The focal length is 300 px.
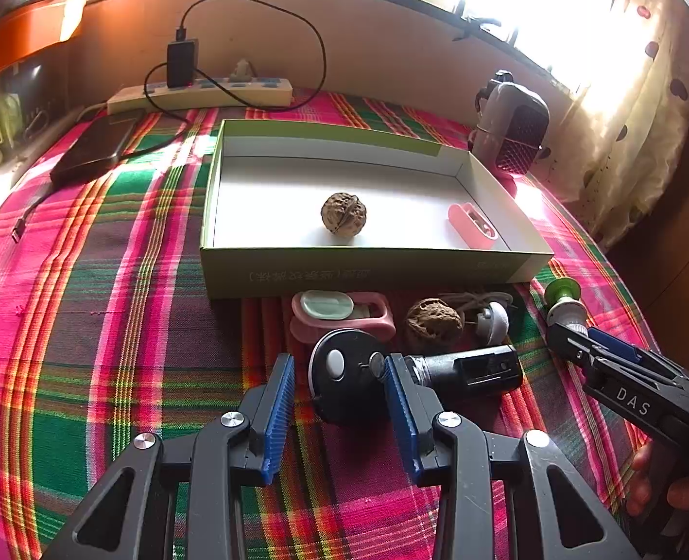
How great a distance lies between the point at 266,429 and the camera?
2.81 inches

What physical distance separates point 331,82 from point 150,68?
31.0cm

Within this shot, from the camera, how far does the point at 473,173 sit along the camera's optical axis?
10.66 inches

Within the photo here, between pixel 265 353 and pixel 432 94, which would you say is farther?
pixel 432 94

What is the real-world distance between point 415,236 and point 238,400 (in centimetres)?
15.8

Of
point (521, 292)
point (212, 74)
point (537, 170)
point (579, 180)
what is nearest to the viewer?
point (521, 292)

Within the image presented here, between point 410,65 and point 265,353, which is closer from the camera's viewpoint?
point 265,353

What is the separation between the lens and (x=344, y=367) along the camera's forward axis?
108mm

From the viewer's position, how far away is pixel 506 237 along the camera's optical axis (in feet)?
0.786

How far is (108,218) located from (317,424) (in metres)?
0.187

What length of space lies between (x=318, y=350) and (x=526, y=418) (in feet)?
0.420

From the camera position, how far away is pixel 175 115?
0.276 m

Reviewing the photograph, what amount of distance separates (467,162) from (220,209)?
0.793 ft

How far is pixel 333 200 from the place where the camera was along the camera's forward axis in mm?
176

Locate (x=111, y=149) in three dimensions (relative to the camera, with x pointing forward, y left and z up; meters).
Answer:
(0.185, 0.203, 0.116)

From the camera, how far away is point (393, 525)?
0.090m

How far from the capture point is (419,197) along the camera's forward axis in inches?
9.70

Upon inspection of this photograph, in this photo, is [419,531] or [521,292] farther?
[521,292]

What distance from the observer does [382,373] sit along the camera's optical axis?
0.111m

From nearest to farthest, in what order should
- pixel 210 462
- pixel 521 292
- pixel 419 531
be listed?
pixel 210 462 < pixel 419 531 < pixel 521 292

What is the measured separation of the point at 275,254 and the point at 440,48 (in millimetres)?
530

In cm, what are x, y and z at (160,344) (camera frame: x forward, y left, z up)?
(11.7, 8.4, -2.9)

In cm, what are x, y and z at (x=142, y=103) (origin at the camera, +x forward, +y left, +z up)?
(26.3, 25.1, 22.4)
